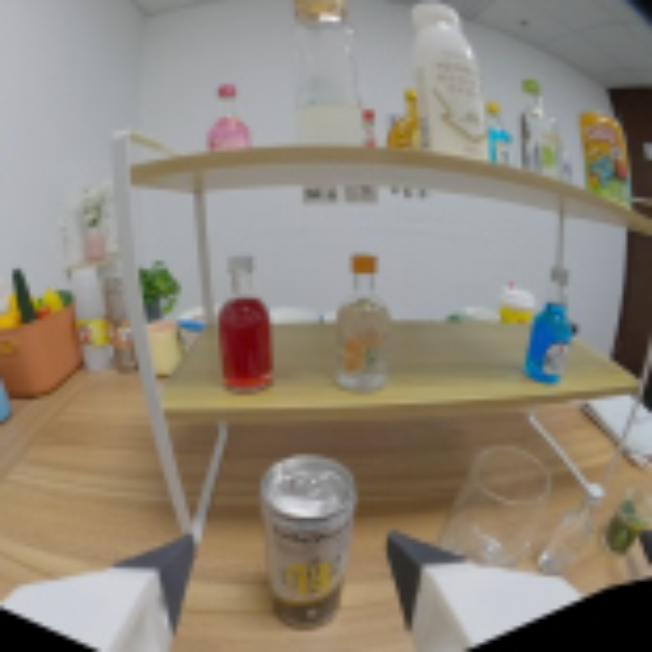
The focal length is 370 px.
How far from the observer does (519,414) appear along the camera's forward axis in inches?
20.85

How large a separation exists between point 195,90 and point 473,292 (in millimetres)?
2040

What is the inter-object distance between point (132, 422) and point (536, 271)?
246.3 cm

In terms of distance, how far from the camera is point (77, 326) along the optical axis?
0.63 metres

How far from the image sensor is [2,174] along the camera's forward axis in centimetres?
69.6

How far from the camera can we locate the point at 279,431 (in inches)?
19.22

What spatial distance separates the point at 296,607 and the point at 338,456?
0.803 feet

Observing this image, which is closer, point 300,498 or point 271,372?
point 300,498

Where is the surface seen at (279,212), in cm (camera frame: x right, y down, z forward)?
(-24.0, -62.9, 194.5)

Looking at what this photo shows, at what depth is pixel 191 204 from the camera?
1874 mm

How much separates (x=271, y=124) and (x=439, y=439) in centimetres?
188.4

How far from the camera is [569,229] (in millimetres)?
2101

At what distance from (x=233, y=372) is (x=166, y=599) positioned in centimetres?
19.0

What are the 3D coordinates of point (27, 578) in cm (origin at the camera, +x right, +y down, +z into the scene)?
(-28.2, 23.8, 19.5)

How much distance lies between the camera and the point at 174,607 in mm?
84

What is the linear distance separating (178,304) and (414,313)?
55.48 inches

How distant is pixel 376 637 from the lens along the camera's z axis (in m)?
0.20

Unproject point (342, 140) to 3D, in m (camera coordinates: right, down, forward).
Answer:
(0.014, -0.119, 0.214)

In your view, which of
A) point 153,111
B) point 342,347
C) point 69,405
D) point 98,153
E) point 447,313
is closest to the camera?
point 342,347

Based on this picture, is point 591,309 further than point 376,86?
Yes

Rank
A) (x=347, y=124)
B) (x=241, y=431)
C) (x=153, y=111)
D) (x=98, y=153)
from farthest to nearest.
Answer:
(x=153, y=111)
(x=98, y=153)
(x=241, y=431)
(x=347, y=124)

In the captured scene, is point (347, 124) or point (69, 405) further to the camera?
point (69, 405)

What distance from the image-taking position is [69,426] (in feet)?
1.52
